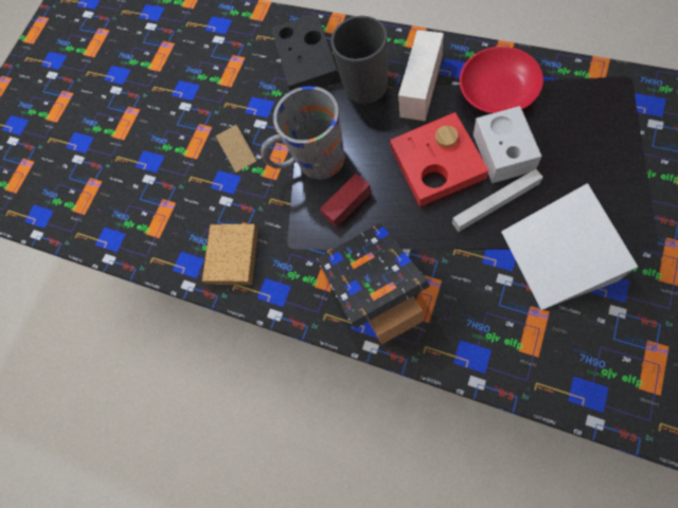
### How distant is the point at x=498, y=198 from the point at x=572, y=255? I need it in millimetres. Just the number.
134

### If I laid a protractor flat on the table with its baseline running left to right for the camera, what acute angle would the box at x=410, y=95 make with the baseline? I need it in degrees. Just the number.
74

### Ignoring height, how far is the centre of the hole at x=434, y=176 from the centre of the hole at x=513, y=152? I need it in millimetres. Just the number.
118

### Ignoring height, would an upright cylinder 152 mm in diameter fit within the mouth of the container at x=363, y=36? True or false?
false

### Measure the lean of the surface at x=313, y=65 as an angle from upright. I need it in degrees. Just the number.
90

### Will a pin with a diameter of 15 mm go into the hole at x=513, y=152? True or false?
true

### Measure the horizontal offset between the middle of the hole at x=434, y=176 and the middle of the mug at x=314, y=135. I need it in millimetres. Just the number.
193

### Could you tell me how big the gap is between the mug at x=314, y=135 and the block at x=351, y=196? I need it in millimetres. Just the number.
36

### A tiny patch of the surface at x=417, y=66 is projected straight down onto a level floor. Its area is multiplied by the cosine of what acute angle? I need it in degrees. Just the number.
0

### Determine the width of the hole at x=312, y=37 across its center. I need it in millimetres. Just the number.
32

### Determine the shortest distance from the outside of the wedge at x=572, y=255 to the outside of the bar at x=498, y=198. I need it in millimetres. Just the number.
35

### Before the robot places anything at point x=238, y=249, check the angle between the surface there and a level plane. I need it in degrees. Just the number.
0

